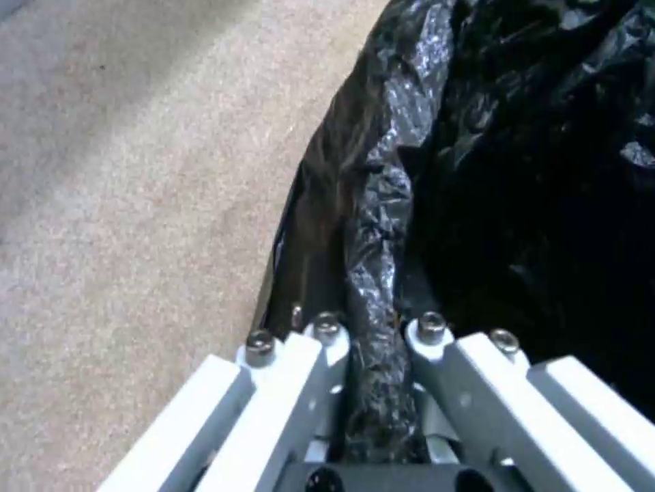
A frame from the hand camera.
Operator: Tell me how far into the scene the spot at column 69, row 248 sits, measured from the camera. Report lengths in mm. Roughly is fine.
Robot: 294 mm
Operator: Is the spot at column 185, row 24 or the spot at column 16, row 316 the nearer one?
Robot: the spot at column 16, row 316
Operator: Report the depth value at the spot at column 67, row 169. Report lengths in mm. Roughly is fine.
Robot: 311 mm
